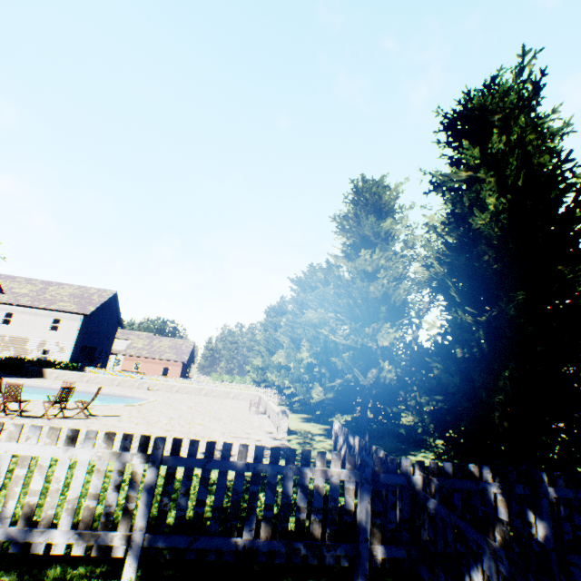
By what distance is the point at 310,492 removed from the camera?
248 inches

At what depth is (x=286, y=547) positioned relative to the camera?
11.4ft

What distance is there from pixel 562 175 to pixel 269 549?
31.7 feet

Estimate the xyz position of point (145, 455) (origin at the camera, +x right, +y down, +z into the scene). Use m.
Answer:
(-1.74, 1.98, 3.50)

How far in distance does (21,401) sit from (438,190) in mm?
15404

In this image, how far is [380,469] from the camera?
3.93 m

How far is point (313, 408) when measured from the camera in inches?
1088

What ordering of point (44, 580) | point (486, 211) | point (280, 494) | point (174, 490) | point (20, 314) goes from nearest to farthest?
1. point (44, 580)
2. point (174, 490)
3. point (280, 494)
4. point (486, 211)
5. point (20, 314)

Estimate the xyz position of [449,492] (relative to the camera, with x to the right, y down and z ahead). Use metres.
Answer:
(1.81, 2.30, 3.31)

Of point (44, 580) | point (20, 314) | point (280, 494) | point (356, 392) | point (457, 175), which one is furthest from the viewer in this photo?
point (20, 314)

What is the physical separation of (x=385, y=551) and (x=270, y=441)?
7796 mm

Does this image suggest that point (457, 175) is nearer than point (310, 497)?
No

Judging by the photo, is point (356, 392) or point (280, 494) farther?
point (356, 392)

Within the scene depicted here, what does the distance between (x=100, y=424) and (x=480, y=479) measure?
41.8 feet

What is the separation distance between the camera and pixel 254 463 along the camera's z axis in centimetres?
367

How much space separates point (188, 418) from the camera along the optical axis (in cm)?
1354

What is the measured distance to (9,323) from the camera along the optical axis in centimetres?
3506

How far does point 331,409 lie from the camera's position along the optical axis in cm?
1384

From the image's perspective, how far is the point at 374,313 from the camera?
13.1 m

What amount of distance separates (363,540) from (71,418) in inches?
449

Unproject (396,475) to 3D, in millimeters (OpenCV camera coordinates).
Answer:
(1423, 2485, 3908)

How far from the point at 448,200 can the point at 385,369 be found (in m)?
6.64
